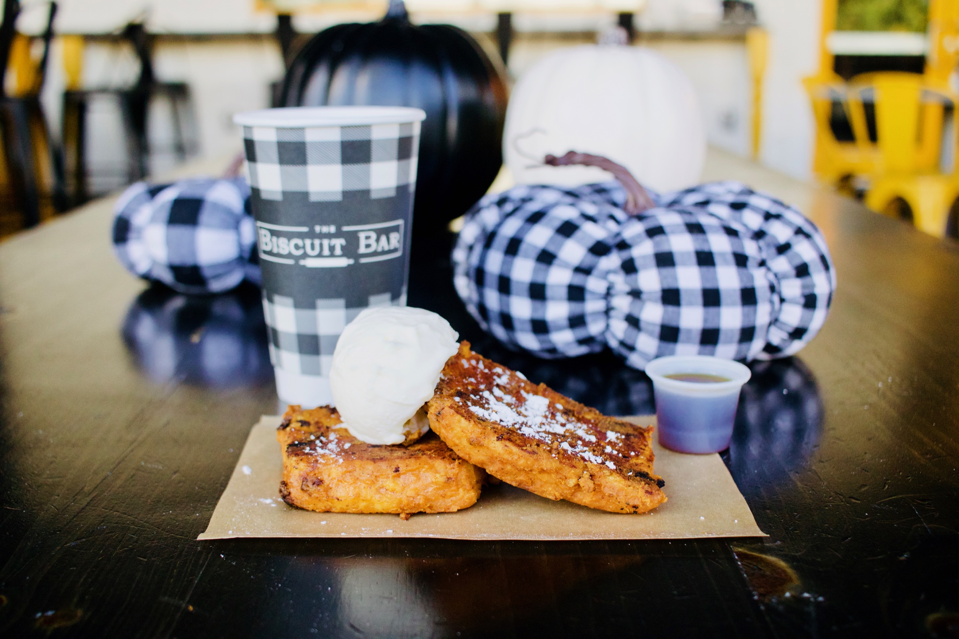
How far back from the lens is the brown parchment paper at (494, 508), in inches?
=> 17.8 in
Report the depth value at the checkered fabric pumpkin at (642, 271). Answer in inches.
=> 22.9 in
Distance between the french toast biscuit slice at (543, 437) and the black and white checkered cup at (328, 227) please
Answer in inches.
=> 6.1 in
